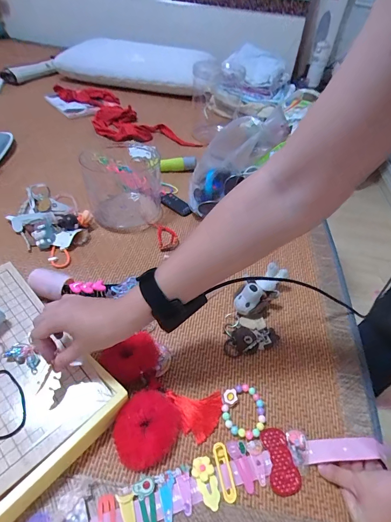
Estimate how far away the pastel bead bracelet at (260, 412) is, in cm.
40.6
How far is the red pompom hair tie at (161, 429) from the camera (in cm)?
38.6
